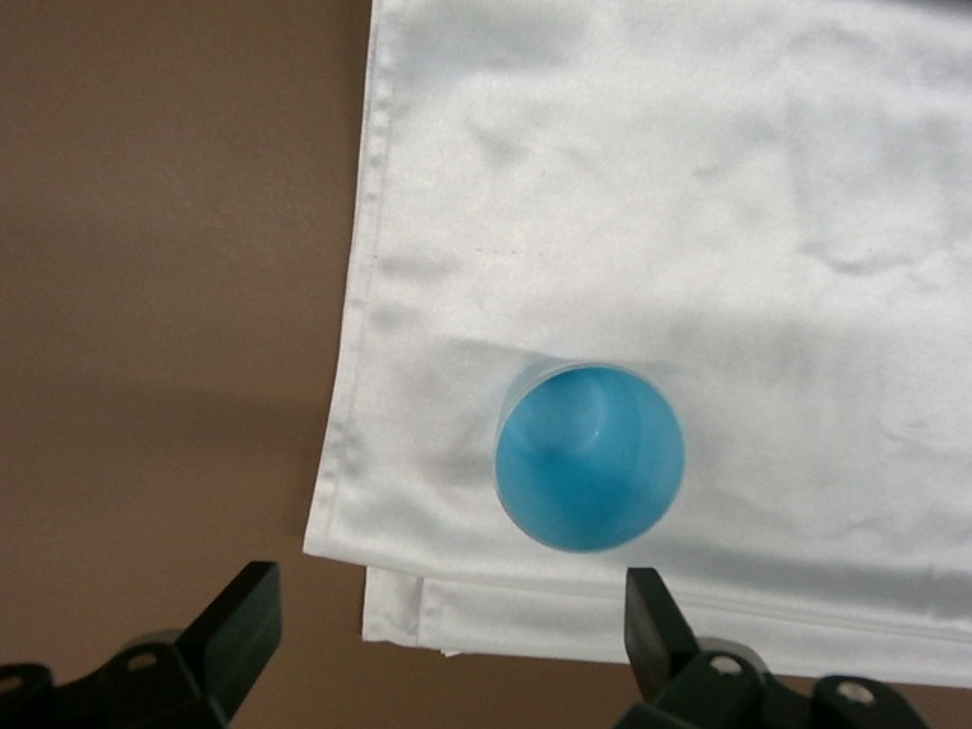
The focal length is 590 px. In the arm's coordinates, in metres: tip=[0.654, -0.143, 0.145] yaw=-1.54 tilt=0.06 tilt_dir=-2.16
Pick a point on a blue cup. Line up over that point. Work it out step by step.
Blue cup: pixel (588, 447)
Where the gripper would land: (457, 457)
Error right in the picture ~ 0.068 m
Error up in the picture ~ 0.003 m
Picture right, in the arm's axes = (cos(yaw), sin(yaw)) = (cos(-1.54), sin(-1.54)) = (0.031, -1.000)
Picture up, in the arm's axes = (-sin(yaw), cos(yaw)) = (1.000, 0.031)
Move = error right * picture right + error up * picture up = 0.068 * (0.031, -1.000) + 0.003 * (1.000, 0.031) = (0.005, -0.068) m
Goal = tip + move = (0.654, -0.143) + (0.005, -0.068) = (0.659, -0.211) m
Length of the move = sqrt(0.005**2 + (-0.068)**2) = 0.068 m
Lined up to begin with (within 0.02 m)? 0.068 >= 0.02, so no
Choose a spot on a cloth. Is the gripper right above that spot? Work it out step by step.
Cloth: pixel (700, 196)
Where the gripper would land: (457, 457)
Error right in the picture ~ 0.125 m
Error up in the picture ~ 0.131 m
Picture right, in the arm's axes = (cos(yaw), sin(yaw)) = (cos(-1.54), sin(-1.54)) = (0.031, -1.000)
Picture up, in the arm's axes = (-sin(yaw), cos(yaw)) = (1.000, 0.031)
Move = error right * picture right + error up * picture up = 0.125 * (0.031, -1.000) + 0.131 * (1.000, 0.031) = (0.135, -0.121) m
Goal = tip + move = (0.654, -0.143) + (0.135, -0.121) = (0.789, -0.264) m
Length of the move = sqrt(0.135**2 + (-0.121)**2) = 0.181 m
Lined up (within 0.02 m)? 0.181 >= 0.02, so no
